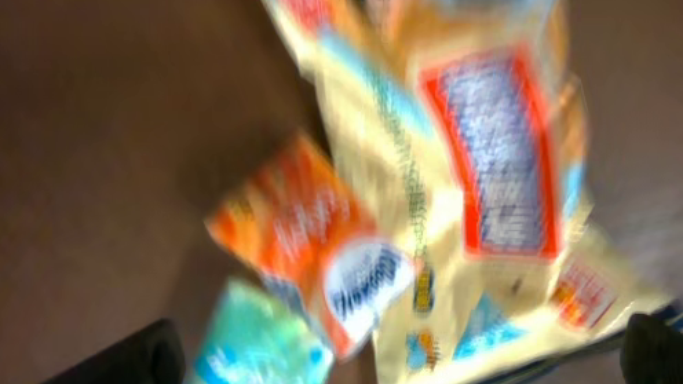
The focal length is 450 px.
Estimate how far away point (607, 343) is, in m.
0.184
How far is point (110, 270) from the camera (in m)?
0.198
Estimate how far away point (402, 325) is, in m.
0.197
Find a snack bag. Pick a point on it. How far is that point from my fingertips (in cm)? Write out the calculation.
Where the fingertips would meet: at (401, 341), depth: about 9.5 cm
Snack bag: at (292, 223), depth: about 16.9 cm
Forward = object depth - fingertip depth = 16.9 - 9.5 = 7.4 cm
Right of the fingertips: about -4.2 cm
Down from the fingertips: about -1.9 cm
Total distance = sqrt(forward^2 + right^2 + down^2) = sqrt(7.4^2 + (-4.2)^2 + (-1.9)^2) = 8.7 cm
